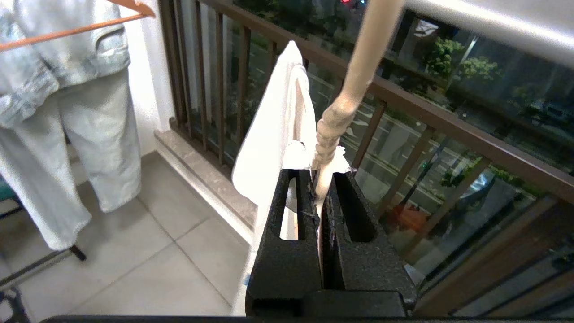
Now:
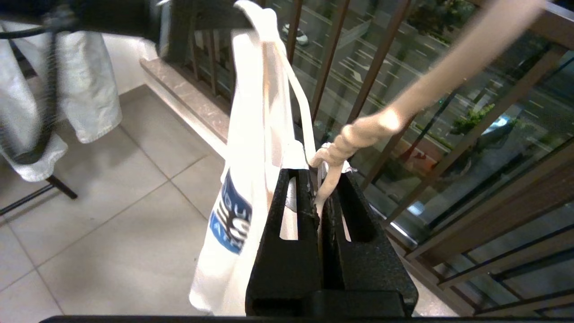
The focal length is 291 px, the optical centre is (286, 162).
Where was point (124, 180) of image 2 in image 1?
[132, 242]
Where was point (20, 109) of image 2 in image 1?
[60, 189]
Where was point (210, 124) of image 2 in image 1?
[216, 191]
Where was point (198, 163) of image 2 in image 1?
[202, 224]
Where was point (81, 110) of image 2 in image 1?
[108, 185]
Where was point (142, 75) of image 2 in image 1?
[154, 143]
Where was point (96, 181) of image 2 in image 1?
[105, 243]
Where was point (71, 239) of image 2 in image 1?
[77, 302]
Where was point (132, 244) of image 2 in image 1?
[136, 306]
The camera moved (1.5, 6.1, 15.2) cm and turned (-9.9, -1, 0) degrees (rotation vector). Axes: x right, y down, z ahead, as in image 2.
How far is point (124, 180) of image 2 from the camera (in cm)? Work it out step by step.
Same point in image 1: (132, 242)
Lens distortion: small
With the camera's turn undone = (132, 242) rotated by (9.9, 1, 0) degrees = (143, 189)
Shift in x = 143 − 124 = 19 px
Pixels from centre = 143 − 286 = -143 px
Depth = (focal length × move right − pixels from centre × move ahead) / shift = (291 × 1.5 − (-143) × 15.2) / 19 = (436.5 − (-2173.6)) / 19 = 2610.1 / 19 = 137.4 cm
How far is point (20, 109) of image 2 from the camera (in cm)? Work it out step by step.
Same point in image 1: (60, 189)
Lens distortion: small
With the camera's turn undone = (60, 189) rotated by (9.9, 1, 0) degrees = (68, 139)
Shift in x = 68 − 20 = 48 px
Pixels from centre = 68 − 286 = -218 px
Depth = (focal length × move right − pixels from centre × move ahead) / shift = (291 × 1.5 − (-218) × 15.2) / 48 = (436.5 − (-3313.6)) / 48 = 3750.1 / 48 = 78.1 cm
